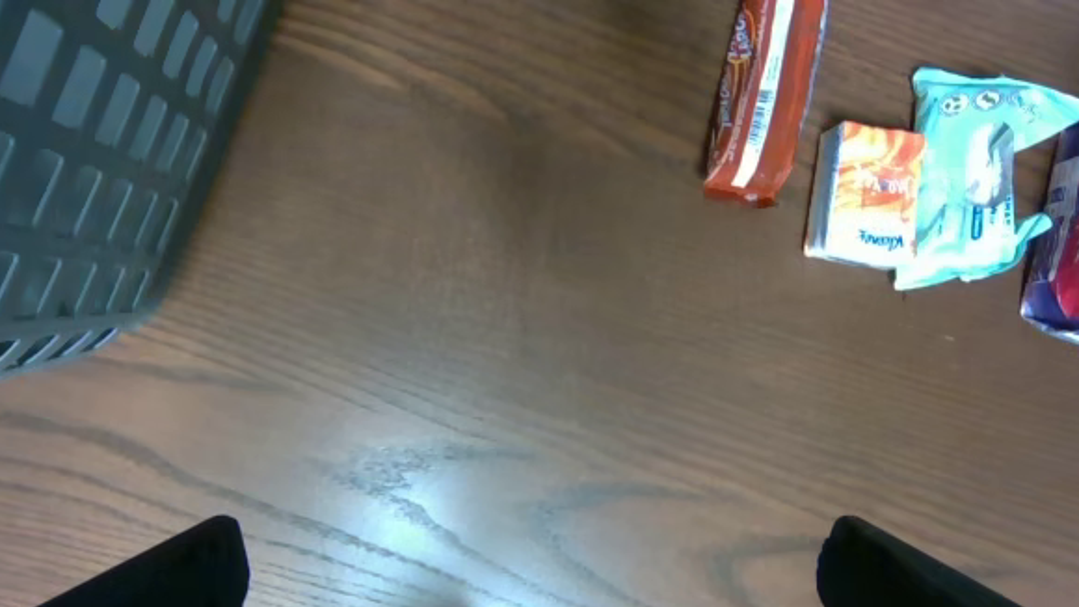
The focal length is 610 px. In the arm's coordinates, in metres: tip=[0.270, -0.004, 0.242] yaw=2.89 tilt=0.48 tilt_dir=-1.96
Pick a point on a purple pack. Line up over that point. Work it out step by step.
Purple pack: pixel (1074, 282)
Where the gripper would land: (497, 402)
Error right in the image ≈ 0.312 m
Error up in the image ≈ 0.071 m
Image right, in the arm's axes = (cos(yaw), sin(yaw)) = (cos(2.89), sin(2.89)) = (-0.969, 0.249)
Image up, in the arm's axes = (-sin(yaw), cos(yaw)) = (-0.249, -0.969)
Move = error right × image right + error up × image up = 0.312 × (-0.969, 0.249) + 0.071 × (-0.249, -0.969) = (-0.320, 0.009) m
Goal = tip + move = (0.270, -0.004) + (-0.320, 0.009) = (-0.050, 0.005) m
Length of the move = √((-0.320)² + 0.009²) = 0.320 m
Lined up already (within 0.02 m)? 0.320 ≥ 0.02, so no
